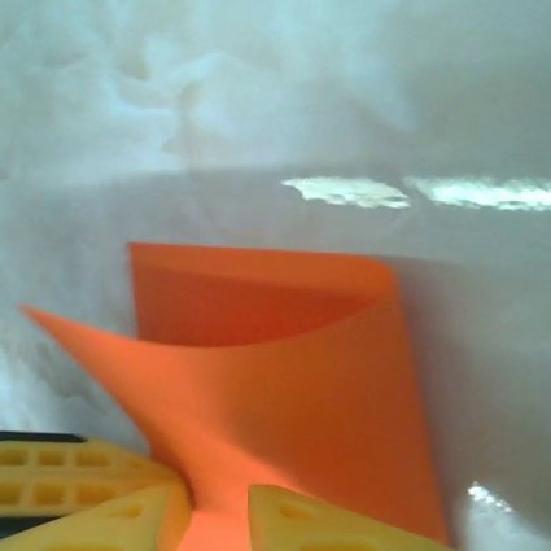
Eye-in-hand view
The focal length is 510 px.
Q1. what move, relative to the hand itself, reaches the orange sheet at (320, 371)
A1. 2.1 cm right; 2.0 cm up; 1.5 cm forward

